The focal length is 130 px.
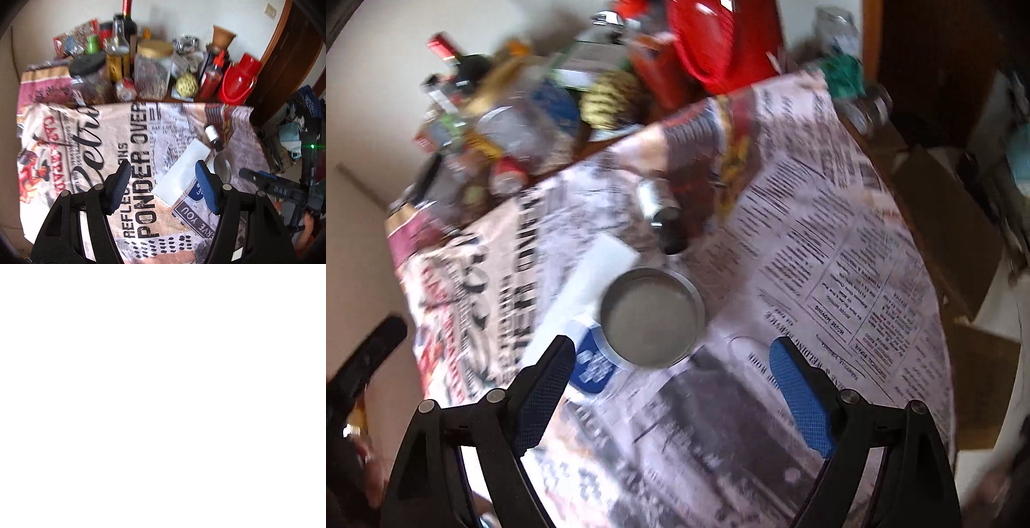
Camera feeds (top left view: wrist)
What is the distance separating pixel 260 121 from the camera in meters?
1.349

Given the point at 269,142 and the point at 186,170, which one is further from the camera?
the point at 269,142

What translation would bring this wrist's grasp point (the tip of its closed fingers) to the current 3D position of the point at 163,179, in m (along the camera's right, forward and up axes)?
(0.000, 0.097, -0.060)

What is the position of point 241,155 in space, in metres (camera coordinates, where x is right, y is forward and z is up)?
(0.219, 0.296, -0.068)

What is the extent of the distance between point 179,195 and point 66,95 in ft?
1.225

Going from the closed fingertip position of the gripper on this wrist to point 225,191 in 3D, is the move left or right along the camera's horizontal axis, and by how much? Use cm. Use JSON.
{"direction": "right", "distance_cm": 3.9}

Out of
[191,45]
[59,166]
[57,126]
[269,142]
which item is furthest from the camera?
[269,142]

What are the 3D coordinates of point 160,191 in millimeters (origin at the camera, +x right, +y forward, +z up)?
(-4, 215, -114)

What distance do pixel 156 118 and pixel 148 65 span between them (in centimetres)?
13.7

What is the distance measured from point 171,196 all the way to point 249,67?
0.370m

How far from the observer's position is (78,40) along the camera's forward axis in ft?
1.080

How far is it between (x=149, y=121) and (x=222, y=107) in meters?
0.232

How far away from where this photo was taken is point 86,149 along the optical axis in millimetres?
247

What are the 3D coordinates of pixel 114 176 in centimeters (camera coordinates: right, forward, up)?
(-3.8, 8.7, -3.5)

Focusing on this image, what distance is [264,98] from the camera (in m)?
1.193

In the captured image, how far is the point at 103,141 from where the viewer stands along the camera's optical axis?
0.866 ft

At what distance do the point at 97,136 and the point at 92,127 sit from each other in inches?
1.21

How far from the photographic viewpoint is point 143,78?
29.6cm

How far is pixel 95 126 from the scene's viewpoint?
27.6 centimetres

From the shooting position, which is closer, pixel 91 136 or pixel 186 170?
pixel 186 170

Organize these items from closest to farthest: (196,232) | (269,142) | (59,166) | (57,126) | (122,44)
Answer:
(196,232), (59,166), (57,126), (122,44), (269,142)

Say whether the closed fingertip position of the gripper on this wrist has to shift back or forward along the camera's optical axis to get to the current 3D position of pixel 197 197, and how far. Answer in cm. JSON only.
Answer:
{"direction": "forward", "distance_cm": 8.5}

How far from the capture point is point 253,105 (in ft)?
4.648

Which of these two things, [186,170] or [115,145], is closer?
[186,170]

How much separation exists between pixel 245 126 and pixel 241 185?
0.667ft

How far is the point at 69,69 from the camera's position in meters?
0.183

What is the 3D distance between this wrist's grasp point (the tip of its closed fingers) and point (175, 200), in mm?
124
